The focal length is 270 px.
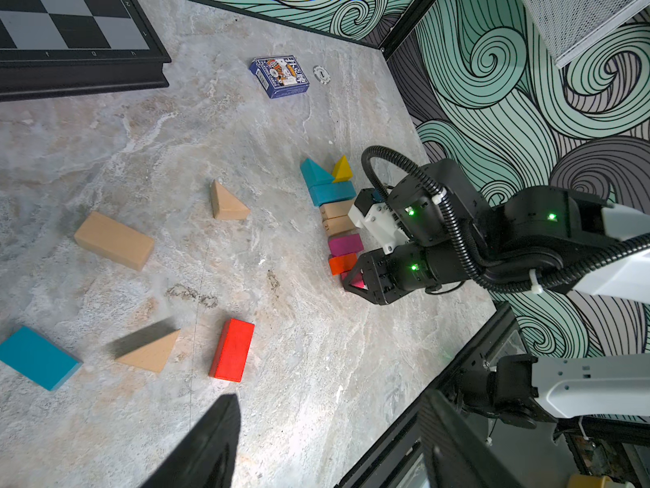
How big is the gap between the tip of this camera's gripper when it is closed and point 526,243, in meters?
0.231

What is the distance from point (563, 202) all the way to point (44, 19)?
20.96 inches

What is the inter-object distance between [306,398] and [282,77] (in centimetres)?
47.3

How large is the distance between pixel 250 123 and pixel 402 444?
20.31 inches

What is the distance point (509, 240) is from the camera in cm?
24.5

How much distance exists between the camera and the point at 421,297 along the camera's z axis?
52.5cm

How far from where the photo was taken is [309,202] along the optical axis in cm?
45.0

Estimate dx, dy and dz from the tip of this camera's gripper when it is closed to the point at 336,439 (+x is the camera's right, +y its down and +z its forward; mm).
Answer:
(15, 189, 262)

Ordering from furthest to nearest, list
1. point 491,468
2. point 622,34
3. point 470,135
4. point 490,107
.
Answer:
point 470,135 > point 490,107 > point 622,34 > point 491,468

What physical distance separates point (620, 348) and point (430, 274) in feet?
1.882

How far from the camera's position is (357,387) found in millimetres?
395

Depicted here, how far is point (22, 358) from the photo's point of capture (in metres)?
0.218

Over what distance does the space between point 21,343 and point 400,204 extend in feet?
1.129

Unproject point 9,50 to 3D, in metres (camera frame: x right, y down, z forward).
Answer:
(-0.297, -0.171, 0.264)

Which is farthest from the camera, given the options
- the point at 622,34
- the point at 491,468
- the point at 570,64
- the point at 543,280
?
the point at 570,64

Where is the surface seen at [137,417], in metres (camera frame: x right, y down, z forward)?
(-0.179, 0.155, 0.261)

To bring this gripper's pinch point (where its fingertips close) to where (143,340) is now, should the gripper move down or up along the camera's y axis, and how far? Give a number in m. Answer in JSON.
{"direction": "down", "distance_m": 0.041}

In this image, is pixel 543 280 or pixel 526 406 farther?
pixel 526 406

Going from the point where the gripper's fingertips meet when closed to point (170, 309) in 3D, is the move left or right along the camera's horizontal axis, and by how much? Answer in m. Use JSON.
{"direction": "left", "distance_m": 0.171}

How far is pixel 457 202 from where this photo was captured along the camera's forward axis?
0.821 ft

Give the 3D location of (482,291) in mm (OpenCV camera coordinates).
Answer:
(377, 108, 648)

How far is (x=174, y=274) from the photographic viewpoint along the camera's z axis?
31.4cm

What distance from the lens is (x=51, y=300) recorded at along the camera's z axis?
0.835 feet

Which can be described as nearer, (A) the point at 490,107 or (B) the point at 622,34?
(B) the point at 622,34

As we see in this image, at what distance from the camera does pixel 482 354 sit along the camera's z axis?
56.2cm

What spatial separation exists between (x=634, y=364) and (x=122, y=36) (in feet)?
2.314

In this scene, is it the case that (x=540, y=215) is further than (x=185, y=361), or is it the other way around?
(x=185, y=361)
